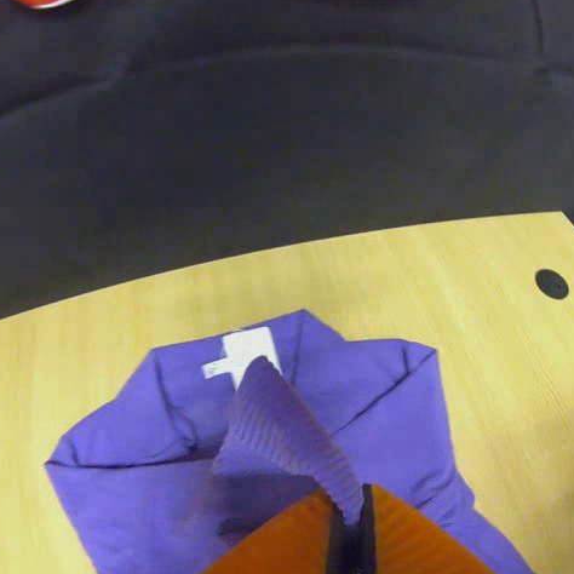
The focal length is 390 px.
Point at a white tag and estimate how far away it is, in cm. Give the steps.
Pixel: (248, 343)
Edge pixels: (202, 368), (273, 347)
Apparent size = sqrt((273 - 202)**2 + (368 - 347)**2) = 74 px
Real size ~ 8.3 cm
Depth = focal length * real size / apparent size = 390 * 8.3 / 74 = 43.7 cm
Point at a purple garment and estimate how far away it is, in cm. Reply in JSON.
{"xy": [168, 482], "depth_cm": 32.8}
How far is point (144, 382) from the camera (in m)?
0.375
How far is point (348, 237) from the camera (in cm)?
50.0
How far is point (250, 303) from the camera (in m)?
0.451
